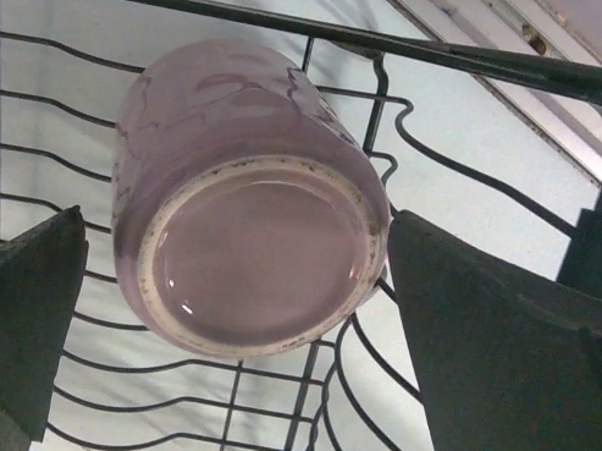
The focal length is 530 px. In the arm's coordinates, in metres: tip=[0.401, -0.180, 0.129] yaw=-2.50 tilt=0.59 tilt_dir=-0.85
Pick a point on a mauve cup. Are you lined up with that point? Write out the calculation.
Mauve cup: at (249, 213)
Spot straight below the gripper: (235, 221)
Error right in the picture ≈ 0.004 m
Error up in the picture ≈ 0.004 m
Picture right, in the arm's axes = (cos(yaw), sin(yaw)) = (cos(-2.50), sin(-2.50)) = (-0.801, -0.598)
Picture up, in the arm's axes = (-sin(yaw), cos(yaw)) = (0.598, -0.801)
Move = error right · picture right + error up · picture up = 0.004 · (-0.801, -0.598) + 0.004 · (0.598, -0.801) = (-0.001, -0.006) m
New position = tip + move = (0.401, -0.180) + (-0.001, -0.006) = (0.400, -0.186) m
Length of the move = √((-0.001)² + (-0.006)²) = 0.006 m
Lined up (within 0.02 m)? 0.006 < 0.02, so yes
